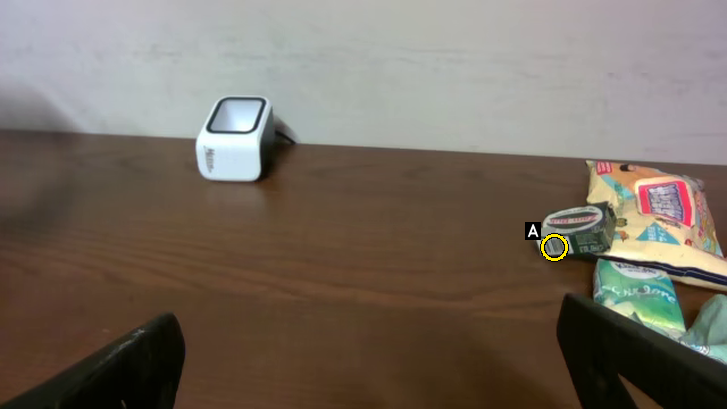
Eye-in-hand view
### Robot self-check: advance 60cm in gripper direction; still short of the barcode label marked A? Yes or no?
No

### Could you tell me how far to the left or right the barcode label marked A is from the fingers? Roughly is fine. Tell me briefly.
Approximately 19cm right.

